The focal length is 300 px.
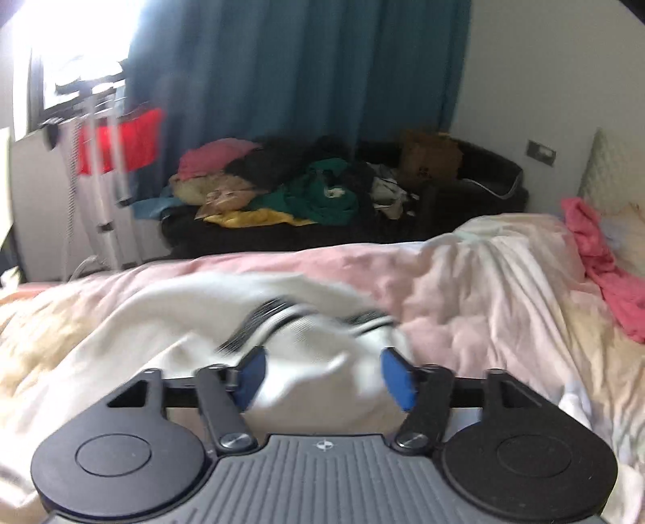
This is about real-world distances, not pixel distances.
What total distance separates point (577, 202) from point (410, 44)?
4.351ft

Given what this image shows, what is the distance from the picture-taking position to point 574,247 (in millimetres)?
571

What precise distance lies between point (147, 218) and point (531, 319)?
1.235m

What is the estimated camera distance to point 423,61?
4.421 feet

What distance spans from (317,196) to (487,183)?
0.766 m

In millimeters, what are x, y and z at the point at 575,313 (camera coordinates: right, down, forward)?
(486, 59, 431)

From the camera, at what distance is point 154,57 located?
87.9 centimetres

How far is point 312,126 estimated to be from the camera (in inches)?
54.76

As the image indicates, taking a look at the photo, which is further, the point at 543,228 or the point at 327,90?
the point at 327,90

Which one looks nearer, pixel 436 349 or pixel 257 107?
pixel 436 349

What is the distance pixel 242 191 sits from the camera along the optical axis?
3.355 ft

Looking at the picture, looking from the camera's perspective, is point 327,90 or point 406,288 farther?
point 327,90

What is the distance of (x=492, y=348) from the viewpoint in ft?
1.187

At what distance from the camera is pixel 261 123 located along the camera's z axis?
50.68 inches

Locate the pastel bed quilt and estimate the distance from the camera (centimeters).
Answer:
(484, 290), 45.9 centimeters

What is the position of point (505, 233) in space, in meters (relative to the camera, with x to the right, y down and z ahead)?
(0.415, -0.112, 0.593)

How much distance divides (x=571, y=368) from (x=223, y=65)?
1.561 m

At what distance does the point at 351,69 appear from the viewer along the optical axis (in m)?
1.263
